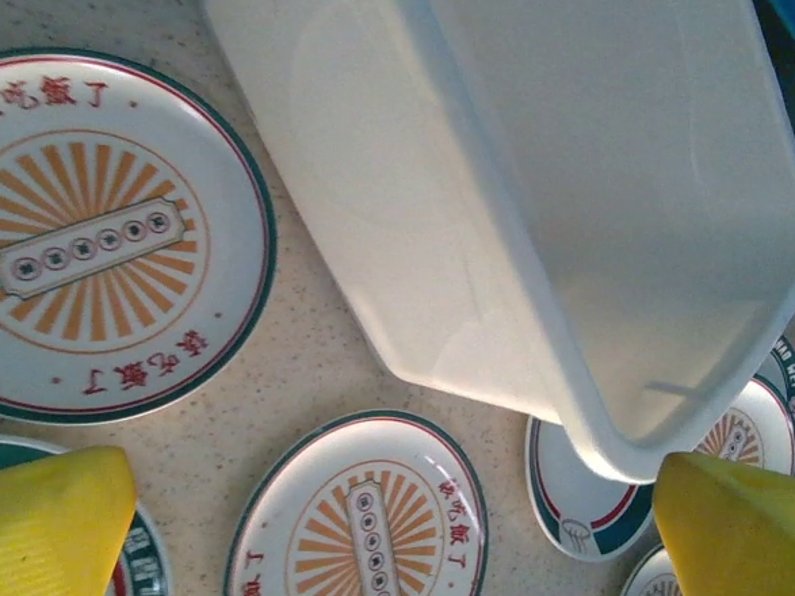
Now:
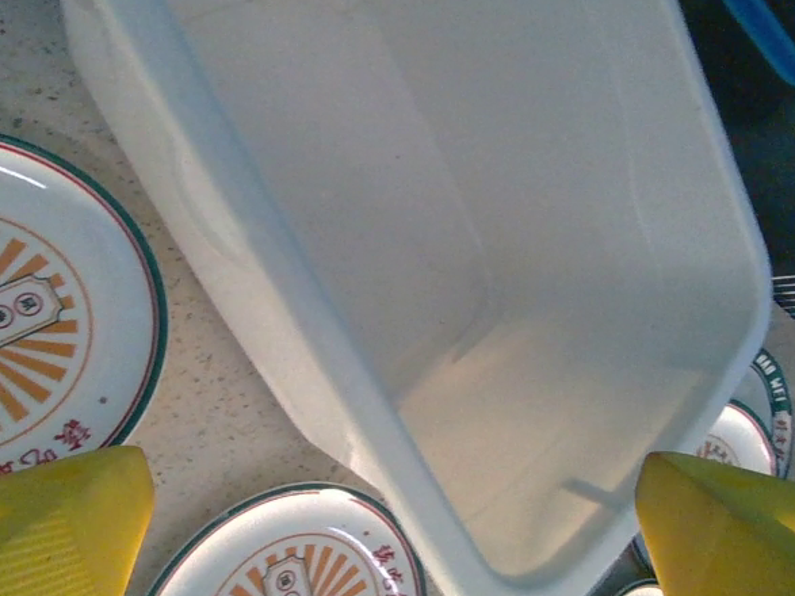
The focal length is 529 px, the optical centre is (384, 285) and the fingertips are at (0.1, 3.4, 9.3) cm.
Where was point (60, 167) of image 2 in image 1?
[193, 102]
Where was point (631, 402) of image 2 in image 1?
[699, 328]
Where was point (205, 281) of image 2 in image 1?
[308, 216]
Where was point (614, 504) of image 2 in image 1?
[699, 395]
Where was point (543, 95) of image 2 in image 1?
[612, 64]
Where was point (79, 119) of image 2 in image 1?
[202, 65]
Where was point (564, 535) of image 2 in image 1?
[658, 417]
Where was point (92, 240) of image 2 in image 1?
[214, 170]
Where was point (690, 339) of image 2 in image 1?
[746, 278]
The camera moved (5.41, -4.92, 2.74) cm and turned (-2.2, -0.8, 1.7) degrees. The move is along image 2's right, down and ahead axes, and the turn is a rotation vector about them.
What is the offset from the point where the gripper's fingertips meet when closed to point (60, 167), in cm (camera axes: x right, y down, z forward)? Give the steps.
Match in image 1: (193, 102)
Lens distortion: small
Corrected for the turn = (193, 102) rotated by (2.2, 0.8, -1.7) degrees = (193, 86)
Parallax in x = 193 - 60 = 133 px
Pixels from centre = 193 - 384 = -191 px
Depth = (focal length * move right - pixels from centre * move ahead) / parallax = (529 * 5.41 - (-191) * 2.74) / 133 = (2861.89 - (-523.34)) / 133 = 3385.23 / 133 = 25.5 cm
Right of the camera: about -15.9 cm
Down from the camera: about -5.7 cm
From the fingertips = (right, down, depth) - fingertips = (-15.9, -5.7, 25.5) - (0.1, 3.4, 9.3) = (-16.0, -9.1, 16.2) cm
Between the fingers? no
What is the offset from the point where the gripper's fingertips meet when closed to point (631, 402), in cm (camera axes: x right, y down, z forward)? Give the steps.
Match in image 1: (699, 328)
Lens distortion: small
Corrected for the turn = (699, 328) rotated by (2.2, 0.8, -1.7) degrees = (709, 298)
Parallax in y = 298 - 402 = -104 px
Pixels from centre = 298 - 285 = 13 px
Depth = (focal length * move down - pixels from centre * move ahead) / parallax = (529 * (-4.92) - 13 * 2.74) / (-104) = (-2602.68 - 35.62) / (-104) = -2638.3 / (-104) = 25.4 cm
Right of the camera: about 12.0 cm
Down from the camera: about 5.7 cm
From the fingertips = (right, down, depth) - fingertips = (12.0, 5.7, 25.4) - (0.1, 3.4, 9.3) = (11.9, 2.3, 16.1) cm
Between the fingers? no
